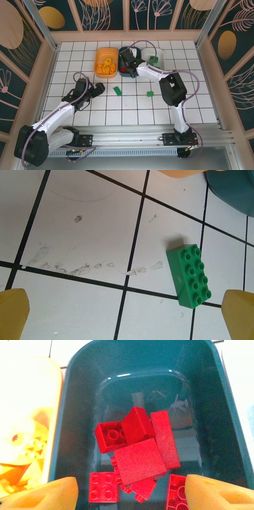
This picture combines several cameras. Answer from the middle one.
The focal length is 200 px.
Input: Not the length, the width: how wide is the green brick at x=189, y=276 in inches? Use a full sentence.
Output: To fit around the green brick at x=189, y=276, the fingers should spread 1.4 inches.
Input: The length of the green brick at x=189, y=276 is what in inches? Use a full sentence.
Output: The maximum extent of the green brick at x=189, y=276 is roughly 2.6 inches.
